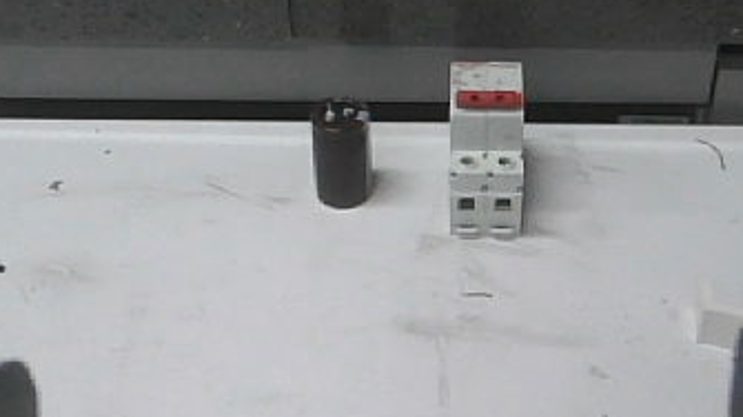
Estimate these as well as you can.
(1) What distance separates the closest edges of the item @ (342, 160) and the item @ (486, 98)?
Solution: 4.3 centimetres
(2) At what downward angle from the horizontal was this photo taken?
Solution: 41 degrees
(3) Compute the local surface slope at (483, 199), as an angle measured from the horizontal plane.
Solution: 90 degrees
